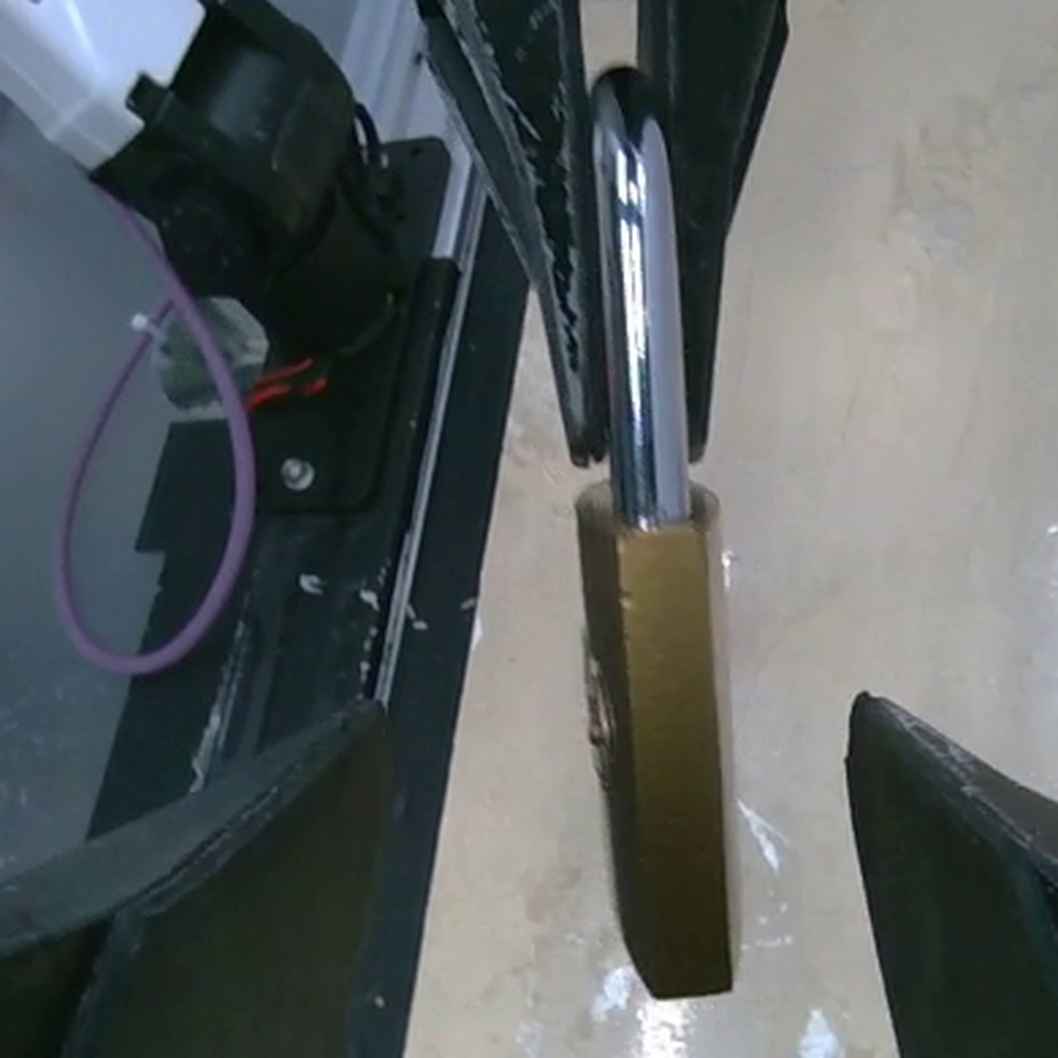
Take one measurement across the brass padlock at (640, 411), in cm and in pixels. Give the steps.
Actual span ≈ 10.3 cm
Edges: (618, 71), (679, 997)
Apparent span = √((679 - 618)² + (997 - 71)²) = 928 px
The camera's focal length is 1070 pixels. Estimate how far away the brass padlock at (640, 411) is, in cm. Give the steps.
Distance from the camera = focal length × actual span / apparent span = 1070 × 10.3 / 928 = 11.9 cm
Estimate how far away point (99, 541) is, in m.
0.483
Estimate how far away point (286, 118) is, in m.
0.376
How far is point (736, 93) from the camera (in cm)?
12.7
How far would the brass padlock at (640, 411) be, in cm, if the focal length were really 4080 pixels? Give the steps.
Distance from the camera = focal length × actual span / apparent span = 4080 × 10.3 / 928 = 45.3 cm
